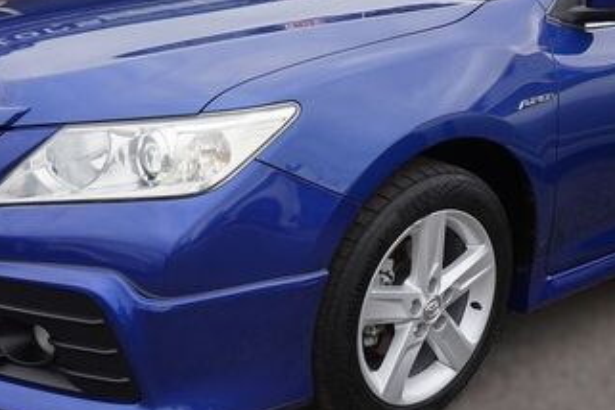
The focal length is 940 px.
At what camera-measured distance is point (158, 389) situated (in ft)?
6.40

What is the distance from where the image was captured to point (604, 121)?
2.66 m

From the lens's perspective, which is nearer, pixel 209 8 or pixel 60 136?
pixel 60 136

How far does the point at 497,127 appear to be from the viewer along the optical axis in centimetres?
236

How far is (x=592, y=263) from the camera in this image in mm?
2855

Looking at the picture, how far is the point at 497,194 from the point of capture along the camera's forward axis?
2.57 metres

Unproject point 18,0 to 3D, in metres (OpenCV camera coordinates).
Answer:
(-0.89, -0.63, 2.89)

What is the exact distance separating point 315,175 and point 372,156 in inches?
6.2

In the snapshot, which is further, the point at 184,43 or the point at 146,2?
the point at 146,2

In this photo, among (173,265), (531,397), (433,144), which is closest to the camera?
(173,265)

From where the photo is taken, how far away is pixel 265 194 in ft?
6.41

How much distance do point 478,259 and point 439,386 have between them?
348 mm

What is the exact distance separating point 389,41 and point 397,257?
21.4 inches

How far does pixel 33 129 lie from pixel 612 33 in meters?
1.68

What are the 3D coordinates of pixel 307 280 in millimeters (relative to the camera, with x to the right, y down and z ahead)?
(1, 164, 2055)

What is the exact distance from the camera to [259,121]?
6.49 feet

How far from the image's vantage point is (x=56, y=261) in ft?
6.23

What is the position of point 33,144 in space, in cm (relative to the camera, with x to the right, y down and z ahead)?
(-57, -13, 197)

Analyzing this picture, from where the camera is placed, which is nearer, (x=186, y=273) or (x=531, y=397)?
(x=186, y=273)

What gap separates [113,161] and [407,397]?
1005 mm

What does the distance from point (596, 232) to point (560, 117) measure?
47 centimetres

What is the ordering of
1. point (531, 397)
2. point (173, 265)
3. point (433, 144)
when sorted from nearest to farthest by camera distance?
point (173, 265)
point (433, 144)
point (531, 397)

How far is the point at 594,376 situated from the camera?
279 centimetres
